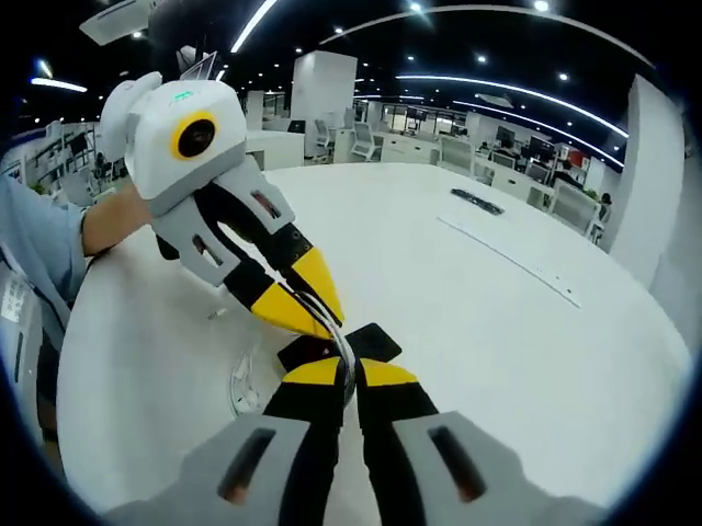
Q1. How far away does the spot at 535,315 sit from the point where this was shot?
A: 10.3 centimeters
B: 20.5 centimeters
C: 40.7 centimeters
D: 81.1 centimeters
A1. B: 20.5 centimeters

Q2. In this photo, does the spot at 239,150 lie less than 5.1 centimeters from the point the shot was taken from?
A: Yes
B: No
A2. B: No

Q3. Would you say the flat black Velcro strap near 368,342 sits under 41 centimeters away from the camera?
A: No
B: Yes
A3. B: Yes

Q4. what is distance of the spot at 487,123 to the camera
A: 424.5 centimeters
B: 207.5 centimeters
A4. A: 424.5 centimeters

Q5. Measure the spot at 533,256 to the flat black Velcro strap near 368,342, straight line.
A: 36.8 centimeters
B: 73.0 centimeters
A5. A: 36.8 centimeters

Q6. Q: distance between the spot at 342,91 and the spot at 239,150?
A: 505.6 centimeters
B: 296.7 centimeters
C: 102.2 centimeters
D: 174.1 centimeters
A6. A: 505.6 centimeters

